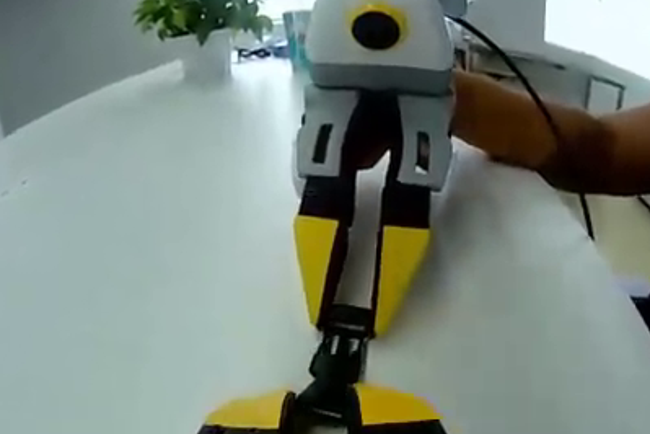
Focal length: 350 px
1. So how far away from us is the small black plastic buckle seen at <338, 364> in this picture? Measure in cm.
13.3
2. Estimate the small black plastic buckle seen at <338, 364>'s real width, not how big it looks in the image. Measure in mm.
20
